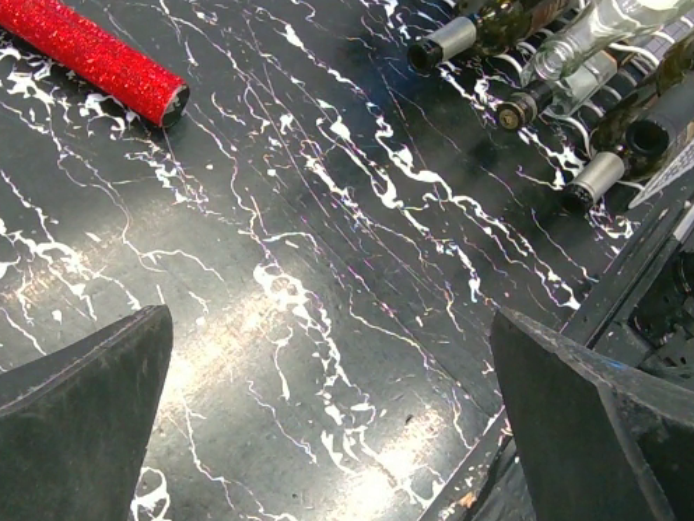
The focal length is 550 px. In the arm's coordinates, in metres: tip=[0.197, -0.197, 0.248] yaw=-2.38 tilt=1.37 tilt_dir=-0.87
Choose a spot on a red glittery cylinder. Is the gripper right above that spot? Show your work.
Red glittery cylinder: at (32, 14)
Where the gripper would land: (228, 447)
Error right in the picture ≈ -0.177 m
Error up in the picture ≈ 0.292 m
Picture right, in the arm's axes = (cos(yaw), sin(yaw)) = (cos(-2.38), sin(-2.38)) = (-0.724, -0.690)
Picture up, in the arm's axes = (-sin(yaw), cos(yaw)) = (0.690, -0.724)
Move = error right × picture right + error up × picture up = -0.177 × (-0.724, -0.690) + 0.292 × (0.690, -0.724) = (0.330, -0.089) m
New position = tip + move = (0.197, -0.197) + (0.330, -0.089) = (0.527, -0.286) m
Distance to move = √(0.330² + (-0.089)²) = 0.342 m
Lined up (within 0.02 m)? 0.342 ≥ 0.02, so no
